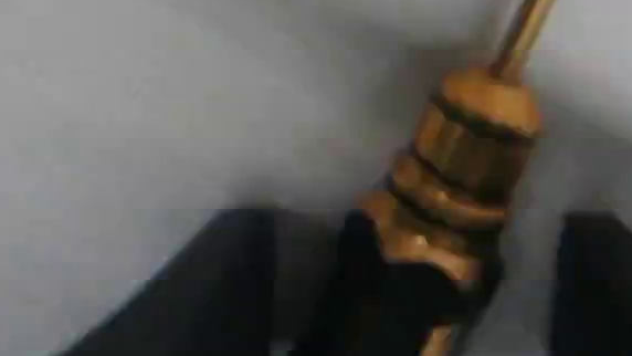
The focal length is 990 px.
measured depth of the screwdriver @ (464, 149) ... 100 mm
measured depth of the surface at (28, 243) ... 123 mm
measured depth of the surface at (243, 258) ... 103 mm
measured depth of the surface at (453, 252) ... 101 mm
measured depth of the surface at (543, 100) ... 109 mm
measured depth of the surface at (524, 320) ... 120 mm
